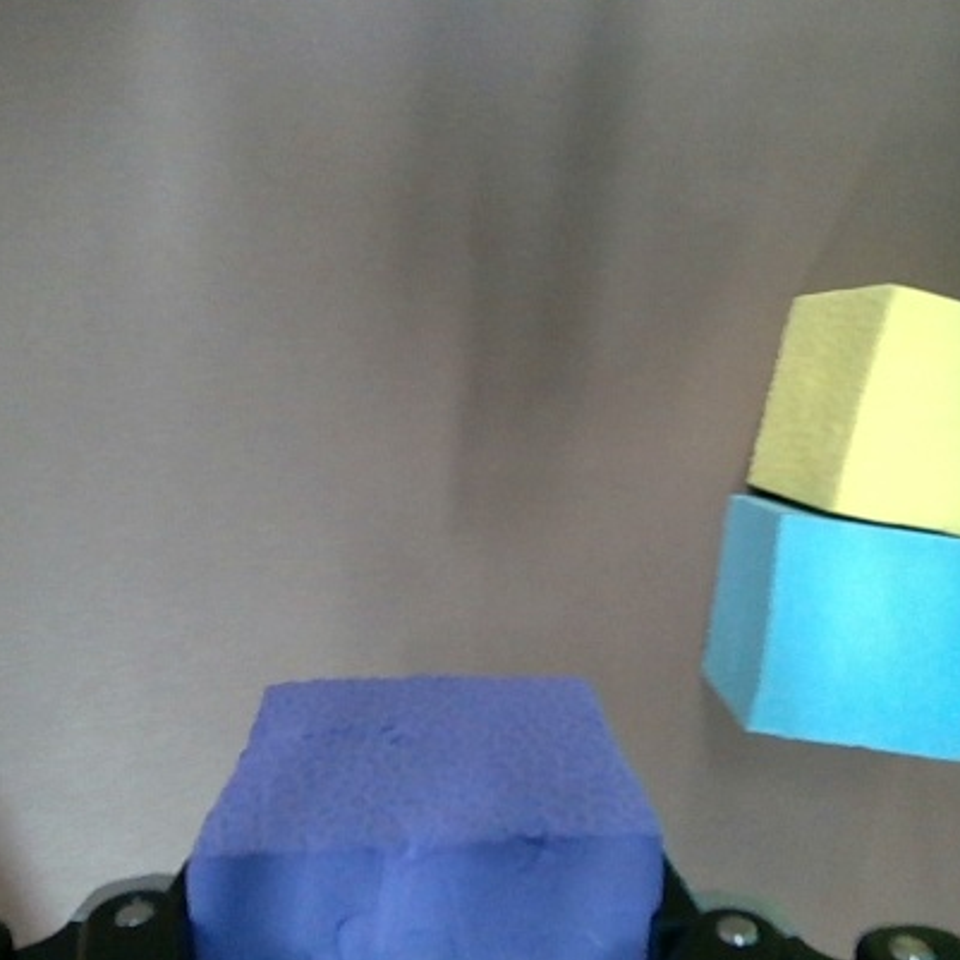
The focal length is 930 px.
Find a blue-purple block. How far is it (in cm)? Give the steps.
Location: (427, 872)
Edge pixels: (187, 876), (661, 876)
Span in pixels = 661 - 187 = 474 px
Actual span: about 5.6 cm
Depth = focal length * actual span / span in pixels = 930 * 5.6 / 474 = 11.0 cm
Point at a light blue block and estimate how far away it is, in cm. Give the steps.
Location: (853, 626)
Edge pixels: (828, 741), (870, 524)
Span in pixels = sqrt((870 - 828)^2 + (741 - 524)^2) = 221 px
Actual span: about 5.9 cm
Depth = focal length * actual span / span in pixels = 930 * 5.9 / 221 = 24.8 cm
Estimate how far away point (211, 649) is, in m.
0.285
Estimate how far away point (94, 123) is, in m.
0.254
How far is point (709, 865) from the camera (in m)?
0.319
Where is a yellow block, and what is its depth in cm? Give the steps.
Location: (922, 410)
Edge pixels: (897, 522), (954, 299)
Span in pixels = sqrt((954 - 897)^2 + (522 - 299)^2) = 230 px
Actual span: about 5.8 cm
Depth = focal length * actual span / span in pixels = 930 * 5.8 / 230 = 23.5 cm
